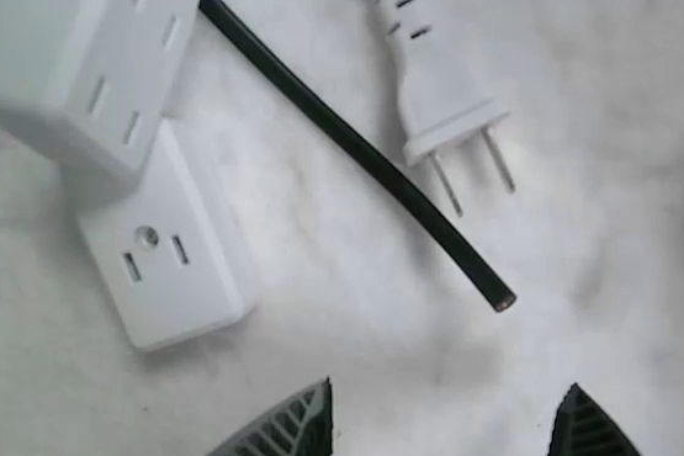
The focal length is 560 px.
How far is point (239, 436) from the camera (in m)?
0.10
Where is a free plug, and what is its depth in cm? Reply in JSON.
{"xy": [444, 86], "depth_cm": 12.1}
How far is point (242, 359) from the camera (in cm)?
15.0
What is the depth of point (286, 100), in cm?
13.5
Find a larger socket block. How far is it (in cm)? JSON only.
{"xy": [74, 61], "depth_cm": 9.2}
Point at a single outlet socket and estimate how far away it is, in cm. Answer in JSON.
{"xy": [165, 254], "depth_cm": 12.5}
